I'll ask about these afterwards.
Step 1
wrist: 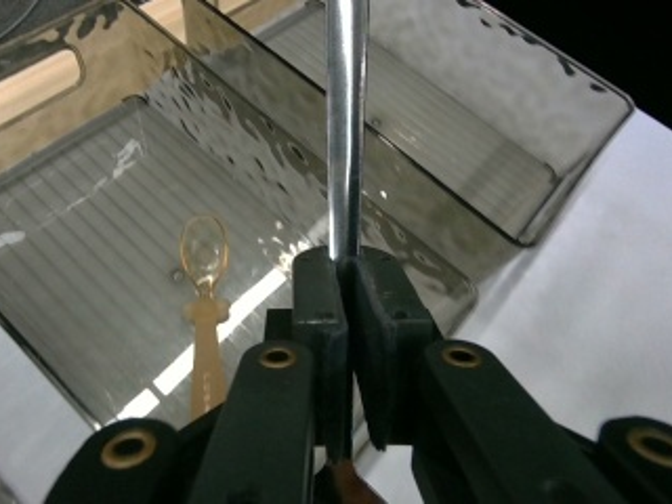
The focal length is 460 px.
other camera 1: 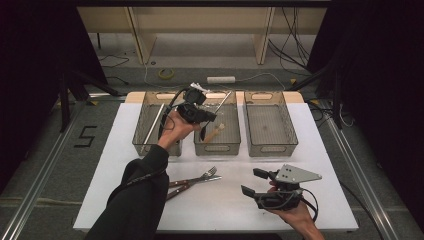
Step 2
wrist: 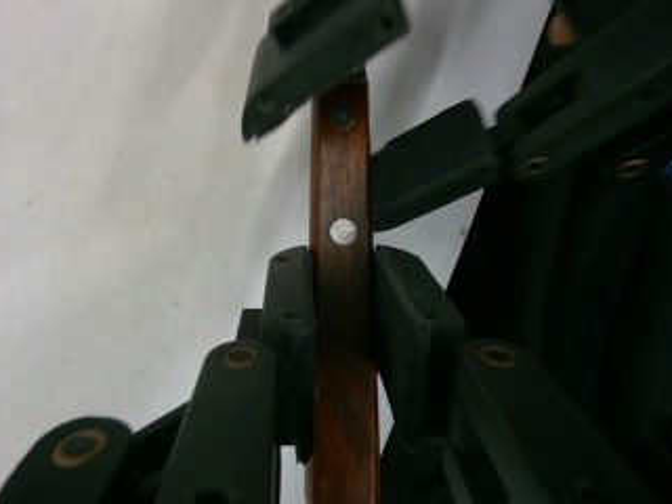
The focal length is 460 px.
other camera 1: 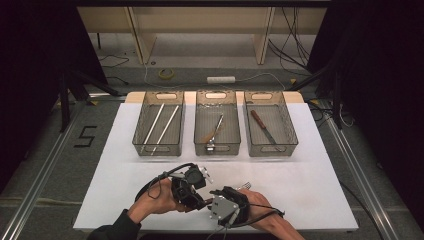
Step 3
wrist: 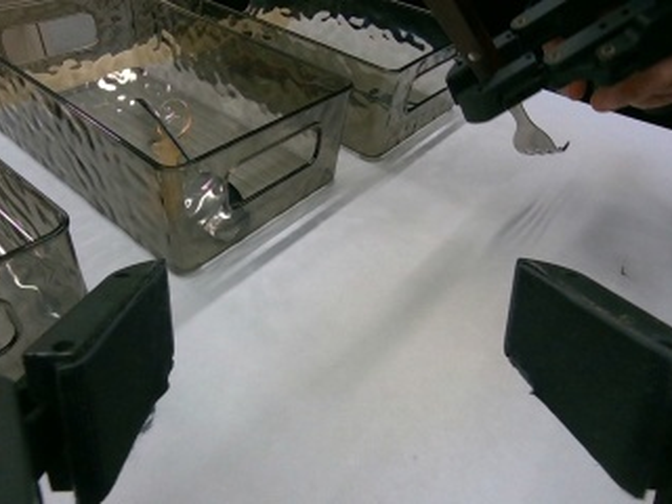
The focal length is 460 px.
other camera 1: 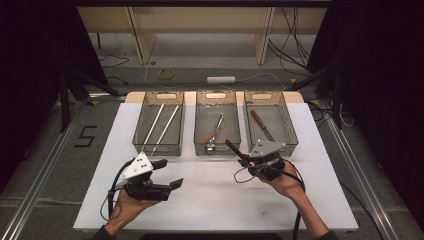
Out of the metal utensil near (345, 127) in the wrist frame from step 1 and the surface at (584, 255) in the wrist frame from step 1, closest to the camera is the metal utensil near (345, 127) in the wrist frame from step 1.
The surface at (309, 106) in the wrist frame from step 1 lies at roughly 10.3 in from the camera.
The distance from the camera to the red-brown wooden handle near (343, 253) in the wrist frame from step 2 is 3.4 in.
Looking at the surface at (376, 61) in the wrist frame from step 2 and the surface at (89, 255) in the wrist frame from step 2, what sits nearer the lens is the surface at (89, 255) in the wrist frame from step 2.
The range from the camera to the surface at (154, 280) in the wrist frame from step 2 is 5.8 in.
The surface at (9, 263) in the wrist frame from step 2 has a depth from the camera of 5.3 in.
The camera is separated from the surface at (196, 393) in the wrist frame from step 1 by 9.0 in.
